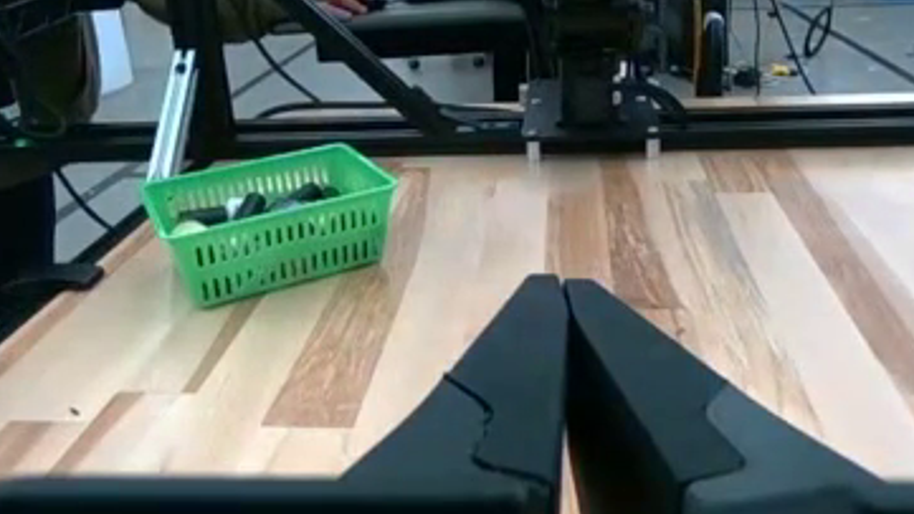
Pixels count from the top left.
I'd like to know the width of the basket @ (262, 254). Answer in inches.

The basket @ (262, 254): about 5.5 in.

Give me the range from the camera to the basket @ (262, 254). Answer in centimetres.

About 52.3 cm.

